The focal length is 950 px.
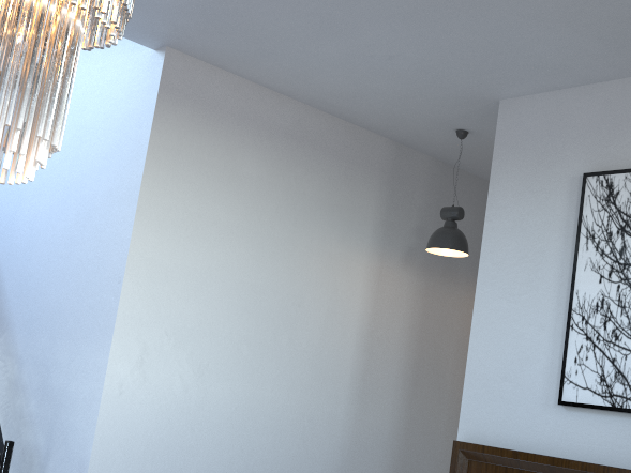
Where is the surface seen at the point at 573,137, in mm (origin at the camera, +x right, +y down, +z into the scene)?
(1465, -562, 5361)

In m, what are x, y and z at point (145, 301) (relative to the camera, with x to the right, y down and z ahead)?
(-1.01, 0.39, 5.67)

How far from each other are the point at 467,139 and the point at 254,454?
265 centimetres

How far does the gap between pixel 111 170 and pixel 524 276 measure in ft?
8.62

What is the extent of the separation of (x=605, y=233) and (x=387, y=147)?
235cm

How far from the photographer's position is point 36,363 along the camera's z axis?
6.20m

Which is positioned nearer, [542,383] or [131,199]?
[542,383]

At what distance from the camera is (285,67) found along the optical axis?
589cm

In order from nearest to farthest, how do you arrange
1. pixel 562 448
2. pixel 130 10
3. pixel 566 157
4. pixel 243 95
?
1. pixel 130 10
2. pixel 562 448
3. pixel 566 157
4. pixel 243 95

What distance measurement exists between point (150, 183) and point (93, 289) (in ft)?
2.45

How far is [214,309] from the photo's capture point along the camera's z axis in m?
5.99

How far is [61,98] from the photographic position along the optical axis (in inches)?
79.2

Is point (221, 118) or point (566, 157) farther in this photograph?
point (221, 118)

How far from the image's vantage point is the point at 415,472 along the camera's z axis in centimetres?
711

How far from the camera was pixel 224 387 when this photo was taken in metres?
6.02

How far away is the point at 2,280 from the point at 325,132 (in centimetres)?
257

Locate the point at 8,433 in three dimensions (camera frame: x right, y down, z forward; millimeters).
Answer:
(-2025, 1304, 6284)

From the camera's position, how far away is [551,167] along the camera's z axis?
5.43 meters

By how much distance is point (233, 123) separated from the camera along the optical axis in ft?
20.1

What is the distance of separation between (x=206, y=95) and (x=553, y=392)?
278 cm

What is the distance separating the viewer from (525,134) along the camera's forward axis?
5.64 m

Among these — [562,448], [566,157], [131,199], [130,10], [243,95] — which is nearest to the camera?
[130,10]

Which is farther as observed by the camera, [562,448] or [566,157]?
[566,157]
